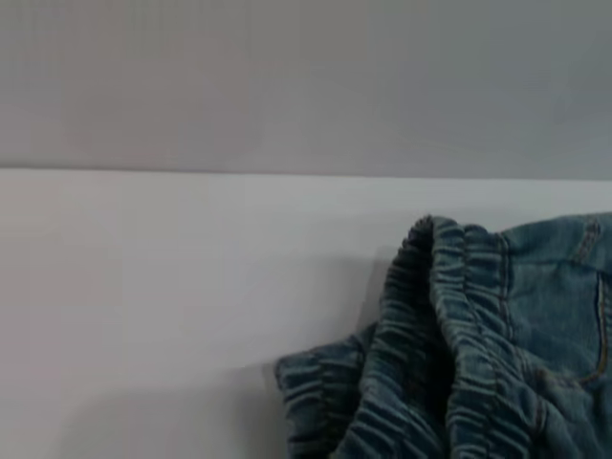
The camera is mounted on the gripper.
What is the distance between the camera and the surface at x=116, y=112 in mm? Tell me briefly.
Looks like 308 millimetres.
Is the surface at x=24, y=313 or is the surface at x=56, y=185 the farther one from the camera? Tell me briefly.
The surface at x=56, y=185 sits farther back.
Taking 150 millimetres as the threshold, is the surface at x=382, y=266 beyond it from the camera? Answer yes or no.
yes
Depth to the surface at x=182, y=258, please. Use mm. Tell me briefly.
Roughly 311 millimetres.
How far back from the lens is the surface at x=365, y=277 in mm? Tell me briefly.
That's 326 millimetres.
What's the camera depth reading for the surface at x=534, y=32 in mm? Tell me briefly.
About 314 millimetres.
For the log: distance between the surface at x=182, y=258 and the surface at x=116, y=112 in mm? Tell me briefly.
That's roughly 84 millimetres.
